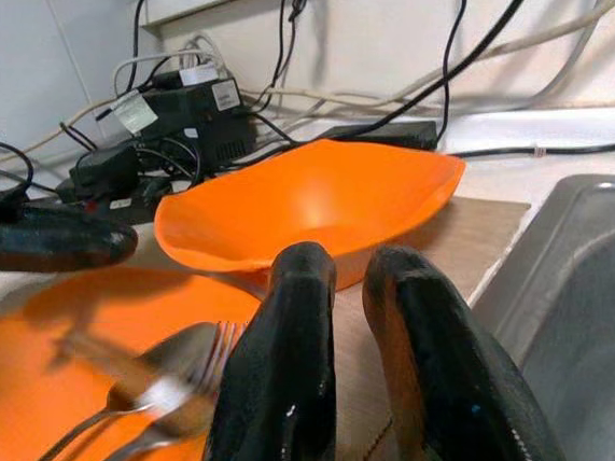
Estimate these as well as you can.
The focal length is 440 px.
Work out how far the spot at (570,155) is from the camera's viewpoint.
Answer:
14.6 inches.
How far is the spot at (143,92) from where the picture was taken?
Answer:
23.4 inches.
Which is the more distant of the spot at (82,325) and the spot at (354,458)?
Answer:
The spot at (82,325).
Which is nearer in depth, the spot at (463,35) or the spot at (598,409)?
Answer:
The spot at (598,409).
The spot at (297,248): more than 2 inches from the lens or not?
Answer:
Yes.
I want to know how far the spot at (598,409) is from the spot at (354,458).
Answer:
8.3 inches.
